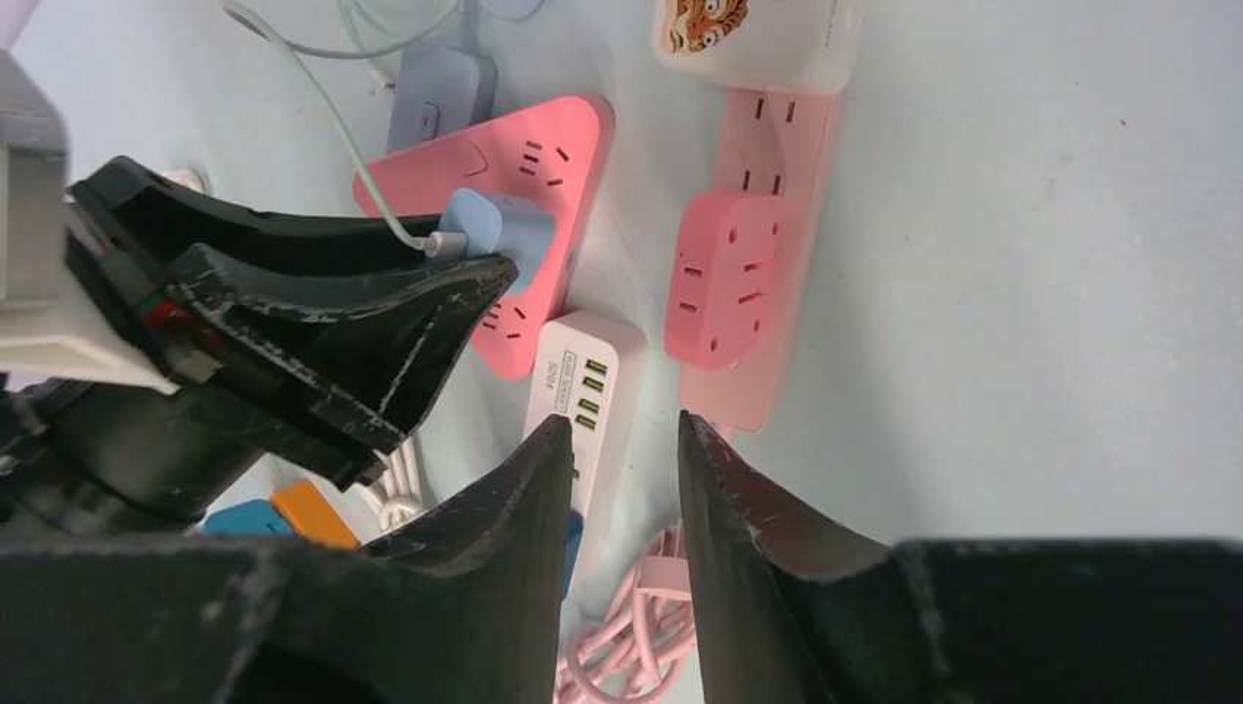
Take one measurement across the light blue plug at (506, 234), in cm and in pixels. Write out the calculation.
Real size ≈ 4.7 cm
Endpoints: (458, 190), (540, 264)
Size in pixels = √((540 − 458)² + (264 − 190)²) = 110 px
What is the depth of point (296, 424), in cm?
19.3
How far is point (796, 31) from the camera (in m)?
0.18
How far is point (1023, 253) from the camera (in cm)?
24.1
